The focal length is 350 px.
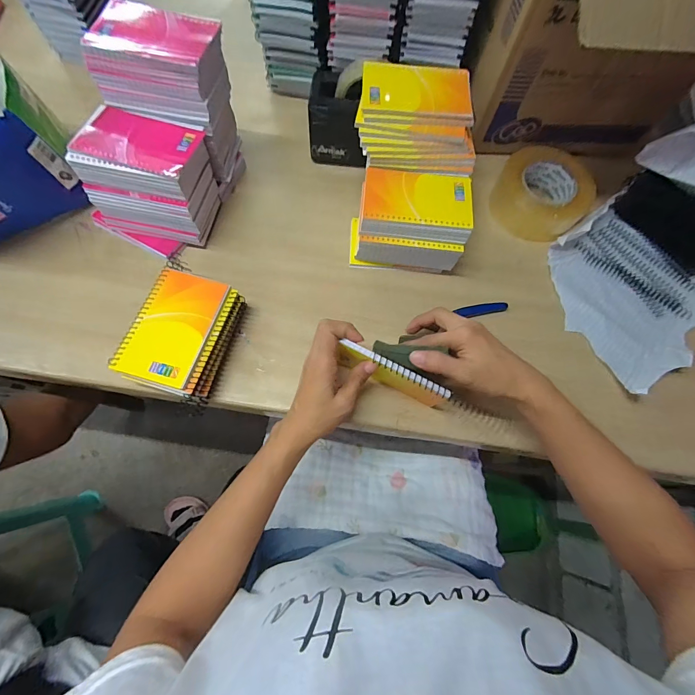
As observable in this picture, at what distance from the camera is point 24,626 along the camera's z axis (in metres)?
0.40

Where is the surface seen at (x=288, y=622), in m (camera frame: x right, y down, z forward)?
(-0.035, 0.165, 0.210)

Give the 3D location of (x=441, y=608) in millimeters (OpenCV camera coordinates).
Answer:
(59, 163, 219)

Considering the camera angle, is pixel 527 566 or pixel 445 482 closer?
pixel 445 482

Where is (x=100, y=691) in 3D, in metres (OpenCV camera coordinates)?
(-0.156, 0.217, 0.221)

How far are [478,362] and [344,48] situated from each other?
50.5 centimetres

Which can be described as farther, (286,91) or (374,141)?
(286,91)

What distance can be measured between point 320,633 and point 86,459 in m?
1.43

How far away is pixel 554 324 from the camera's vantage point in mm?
470

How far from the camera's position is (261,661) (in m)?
0.19

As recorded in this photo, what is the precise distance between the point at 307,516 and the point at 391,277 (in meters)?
0.36

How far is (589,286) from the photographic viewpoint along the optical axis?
1.624ft

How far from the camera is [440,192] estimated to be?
0.43 meters

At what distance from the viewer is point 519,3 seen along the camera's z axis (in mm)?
407

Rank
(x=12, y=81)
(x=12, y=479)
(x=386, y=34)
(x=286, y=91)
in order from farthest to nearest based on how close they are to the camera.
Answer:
(x=12, y=479) → (x=286, y=91) → (x=386, y=34) → (x=12, y=81)

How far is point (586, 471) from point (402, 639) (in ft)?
0.78

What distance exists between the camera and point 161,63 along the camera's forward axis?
0.38 metres

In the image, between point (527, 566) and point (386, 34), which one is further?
point (527, 566)

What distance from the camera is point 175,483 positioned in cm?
117.8

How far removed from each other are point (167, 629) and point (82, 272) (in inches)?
17.22

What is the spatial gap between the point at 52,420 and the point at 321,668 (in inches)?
21.14

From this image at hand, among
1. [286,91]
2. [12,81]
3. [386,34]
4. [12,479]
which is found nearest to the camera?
[12,81]

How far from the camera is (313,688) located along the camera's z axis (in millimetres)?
173
